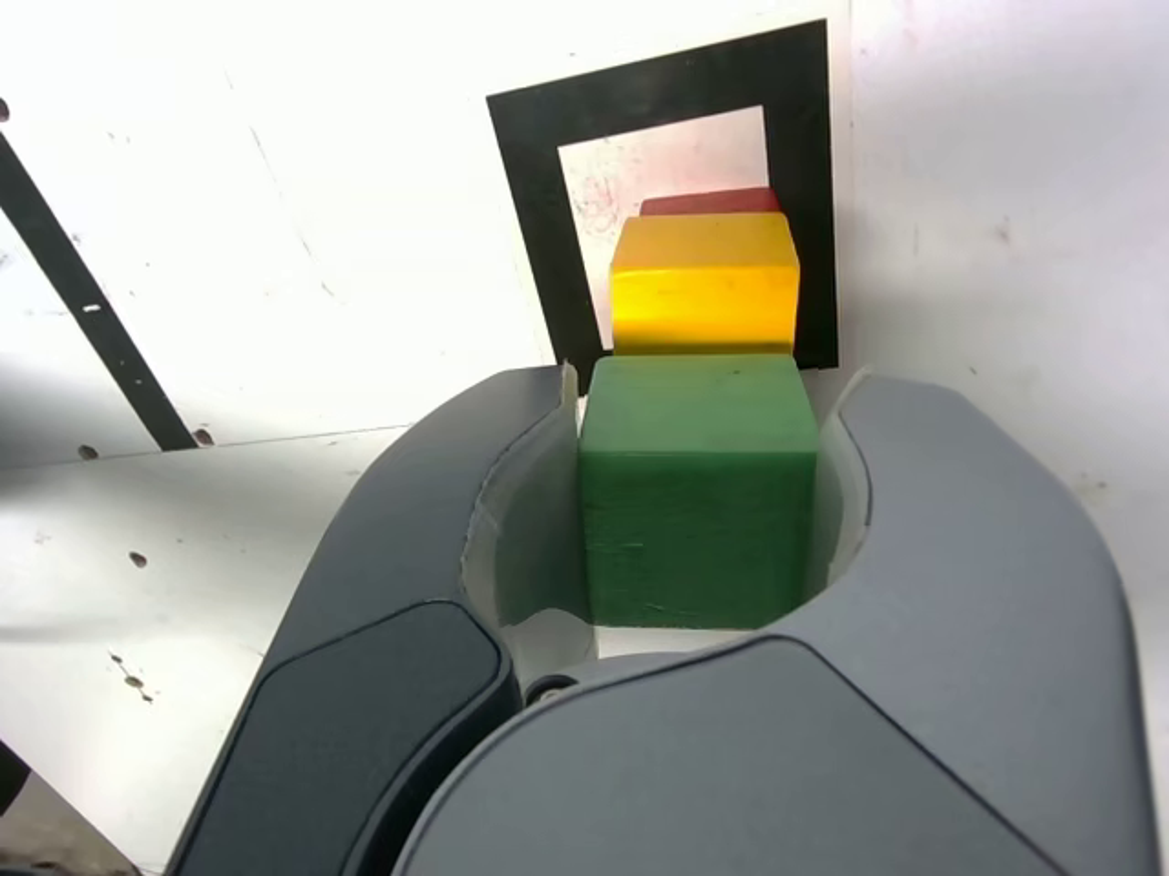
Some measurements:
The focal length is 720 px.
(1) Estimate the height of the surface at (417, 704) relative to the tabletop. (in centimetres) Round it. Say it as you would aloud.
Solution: Nineteen centimetres
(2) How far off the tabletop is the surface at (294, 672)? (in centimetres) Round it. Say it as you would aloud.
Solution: Nineteen centimetres
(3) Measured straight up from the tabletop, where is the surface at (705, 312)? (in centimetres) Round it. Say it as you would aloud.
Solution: Eight centimetres
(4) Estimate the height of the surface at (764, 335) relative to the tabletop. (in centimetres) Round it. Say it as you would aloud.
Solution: Eight centimetres
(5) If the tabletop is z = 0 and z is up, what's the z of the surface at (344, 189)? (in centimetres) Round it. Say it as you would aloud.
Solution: Zero centimetres
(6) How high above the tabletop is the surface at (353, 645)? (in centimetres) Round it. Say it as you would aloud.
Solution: Eighteen centimetres
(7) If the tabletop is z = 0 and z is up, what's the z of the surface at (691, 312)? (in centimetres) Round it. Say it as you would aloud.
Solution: Eight centimetres
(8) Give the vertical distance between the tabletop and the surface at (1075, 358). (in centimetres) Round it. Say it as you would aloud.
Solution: Zero centimetres
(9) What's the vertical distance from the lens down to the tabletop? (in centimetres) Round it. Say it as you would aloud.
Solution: Twenty-three centimetres
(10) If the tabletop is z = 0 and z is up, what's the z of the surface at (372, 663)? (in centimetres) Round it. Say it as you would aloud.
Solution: Eighteen centimetres
